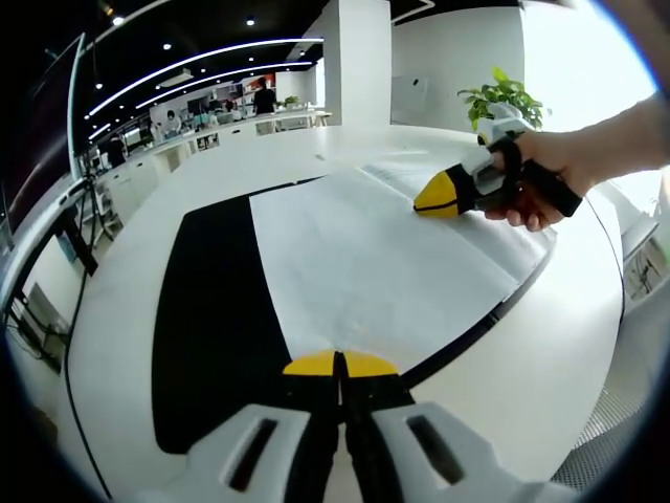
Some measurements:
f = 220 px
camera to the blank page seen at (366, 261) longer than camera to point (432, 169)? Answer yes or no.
No.
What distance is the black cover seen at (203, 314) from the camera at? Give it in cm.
14.4
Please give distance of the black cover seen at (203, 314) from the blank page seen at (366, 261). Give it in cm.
14.0
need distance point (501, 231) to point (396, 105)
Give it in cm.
376.4
